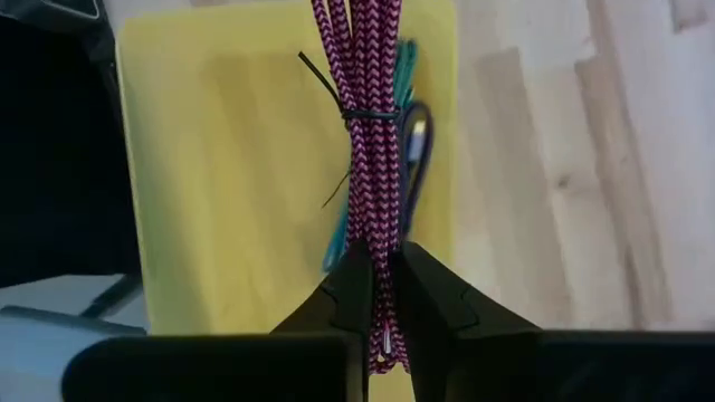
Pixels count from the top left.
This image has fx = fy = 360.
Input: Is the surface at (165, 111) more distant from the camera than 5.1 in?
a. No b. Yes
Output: b. Yes
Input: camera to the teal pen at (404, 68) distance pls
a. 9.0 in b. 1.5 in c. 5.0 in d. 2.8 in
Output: a. 9.0 in
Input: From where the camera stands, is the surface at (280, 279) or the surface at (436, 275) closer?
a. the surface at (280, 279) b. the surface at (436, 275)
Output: b. the surface at (436, 275)
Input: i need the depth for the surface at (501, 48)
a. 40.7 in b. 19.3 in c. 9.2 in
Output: c. 9.2 in
